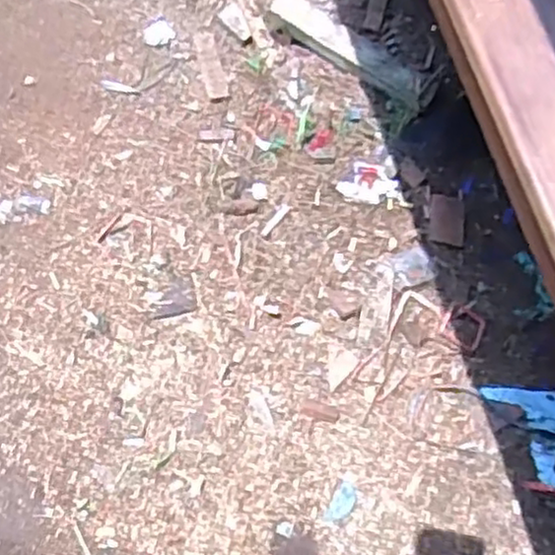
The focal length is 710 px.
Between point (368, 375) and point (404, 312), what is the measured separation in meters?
0.127

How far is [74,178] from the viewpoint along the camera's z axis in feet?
3.941

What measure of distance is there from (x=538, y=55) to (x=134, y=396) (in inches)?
30.12

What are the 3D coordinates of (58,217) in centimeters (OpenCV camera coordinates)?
(-37.0, -10.2, 117.9)

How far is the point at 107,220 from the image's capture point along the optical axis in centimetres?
118.9

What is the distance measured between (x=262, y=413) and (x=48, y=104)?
654 mm

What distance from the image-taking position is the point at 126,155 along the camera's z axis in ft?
4.015

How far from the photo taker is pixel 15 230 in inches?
45.72

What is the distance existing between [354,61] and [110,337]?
641 mm

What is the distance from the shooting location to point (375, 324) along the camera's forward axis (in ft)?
3.732

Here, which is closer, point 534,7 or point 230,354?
point 534,7

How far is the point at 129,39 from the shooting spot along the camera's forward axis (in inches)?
50.69

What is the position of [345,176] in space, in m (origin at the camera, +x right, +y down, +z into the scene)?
(0.114, -0.170, 1.243)

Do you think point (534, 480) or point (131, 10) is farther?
point (131, 10)

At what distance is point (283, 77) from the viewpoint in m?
1.297

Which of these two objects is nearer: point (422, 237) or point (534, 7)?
point (534, 7)

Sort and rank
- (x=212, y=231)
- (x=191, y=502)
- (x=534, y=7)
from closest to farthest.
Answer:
(x=534, y=7) → (x=191, y=502) → (x=212, y=231)

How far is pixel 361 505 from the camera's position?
1084mm

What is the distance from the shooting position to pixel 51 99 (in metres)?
1.240

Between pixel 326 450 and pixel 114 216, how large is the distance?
0.523 m

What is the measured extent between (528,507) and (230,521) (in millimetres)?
461

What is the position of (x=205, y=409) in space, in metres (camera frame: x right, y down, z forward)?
(-0.113, 0.207, 1.090)

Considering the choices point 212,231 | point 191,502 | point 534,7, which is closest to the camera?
point 534,7
